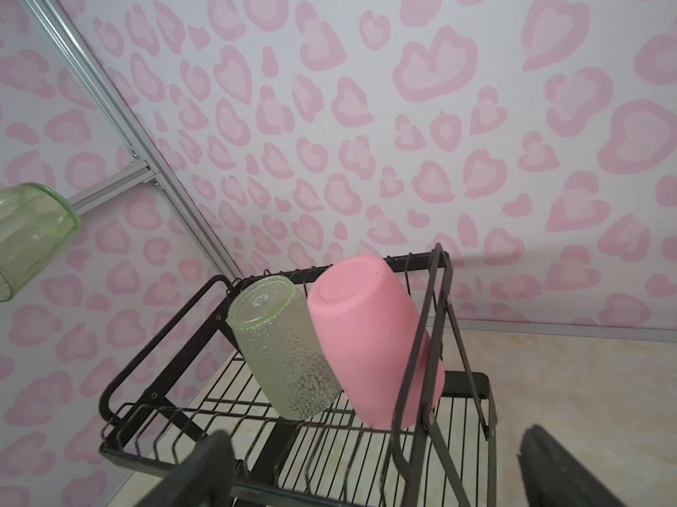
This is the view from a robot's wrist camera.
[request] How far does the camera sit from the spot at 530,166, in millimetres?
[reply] 374mm
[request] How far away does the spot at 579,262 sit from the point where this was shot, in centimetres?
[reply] 40.1cm
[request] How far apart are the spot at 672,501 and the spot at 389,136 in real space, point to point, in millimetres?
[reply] 477mm
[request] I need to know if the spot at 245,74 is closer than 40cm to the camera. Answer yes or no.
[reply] no
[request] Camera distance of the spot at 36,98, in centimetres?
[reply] 60.9cm
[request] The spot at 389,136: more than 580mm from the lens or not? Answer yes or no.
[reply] no
